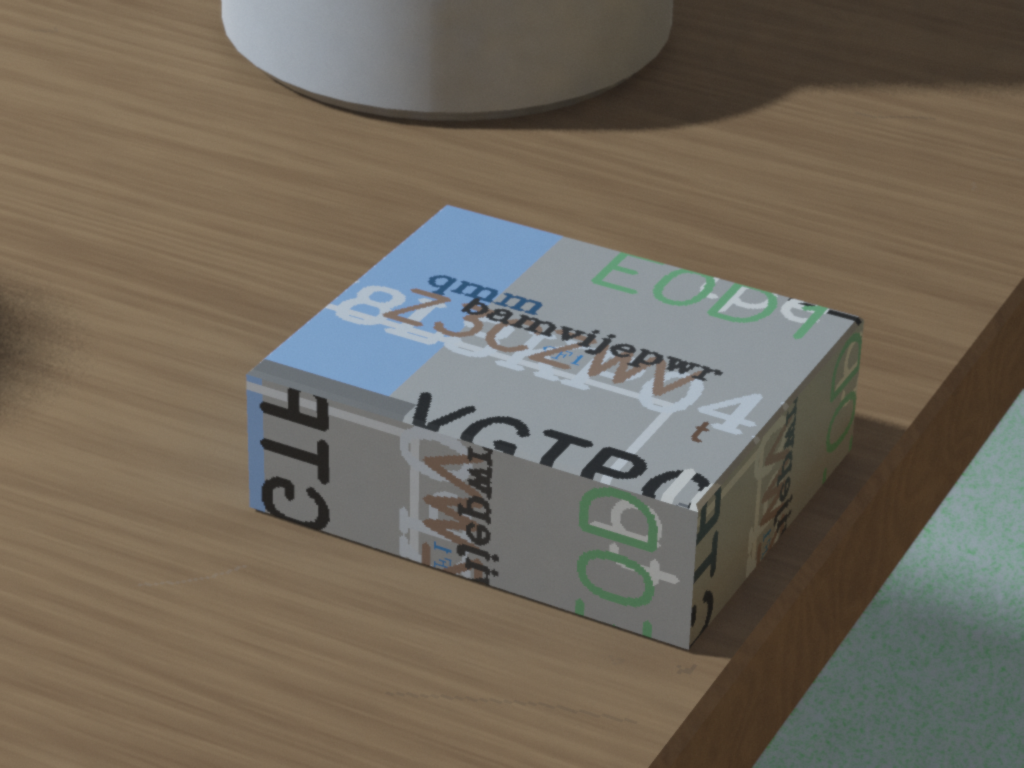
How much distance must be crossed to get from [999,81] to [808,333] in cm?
17.7

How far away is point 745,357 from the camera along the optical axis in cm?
51.2

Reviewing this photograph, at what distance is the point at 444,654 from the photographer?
485 mm

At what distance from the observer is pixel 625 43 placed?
0.658 metres

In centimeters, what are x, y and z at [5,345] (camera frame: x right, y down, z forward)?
(-9.6, -0.7, 56.6)

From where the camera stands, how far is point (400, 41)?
63.9cm

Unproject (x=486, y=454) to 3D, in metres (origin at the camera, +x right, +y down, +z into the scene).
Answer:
(-0.004, 0.012, 0.488)

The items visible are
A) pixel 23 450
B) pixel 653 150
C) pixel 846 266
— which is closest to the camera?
pixel 23 450

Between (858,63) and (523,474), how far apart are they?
229 millimetres

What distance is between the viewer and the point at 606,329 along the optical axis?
0.519 meters

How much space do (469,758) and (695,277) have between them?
11.4cm

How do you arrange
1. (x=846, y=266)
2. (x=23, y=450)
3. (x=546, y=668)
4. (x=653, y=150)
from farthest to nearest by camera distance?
(x=653, y=150) → (x=846, y=266) → (x=23, y=450) → (x=546, y=668)

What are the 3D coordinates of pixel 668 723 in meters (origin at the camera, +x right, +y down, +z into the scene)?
(0.025, 0.054, 0.471)

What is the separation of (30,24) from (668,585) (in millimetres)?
274

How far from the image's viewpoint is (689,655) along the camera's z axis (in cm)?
48.7

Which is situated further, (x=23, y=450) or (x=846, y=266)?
(x=846, y=266)

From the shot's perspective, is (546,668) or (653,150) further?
(653,150)

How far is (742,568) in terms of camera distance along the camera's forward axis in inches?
19.72

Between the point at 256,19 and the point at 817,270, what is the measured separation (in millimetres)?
144

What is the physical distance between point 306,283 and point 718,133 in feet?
0.364

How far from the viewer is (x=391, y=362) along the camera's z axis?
50.8 centimetres

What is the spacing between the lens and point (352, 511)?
0.508 metres
